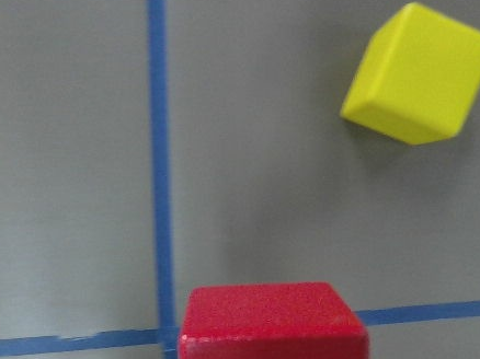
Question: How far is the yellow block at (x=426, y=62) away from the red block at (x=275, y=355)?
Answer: 17.8 cm.

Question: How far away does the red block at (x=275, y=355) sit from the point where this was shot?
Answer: 13.4 cm.

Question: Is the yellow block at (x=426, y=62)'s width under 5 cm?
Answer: No.

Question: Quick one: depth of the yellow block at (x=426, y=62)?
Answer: 24.2 cm.

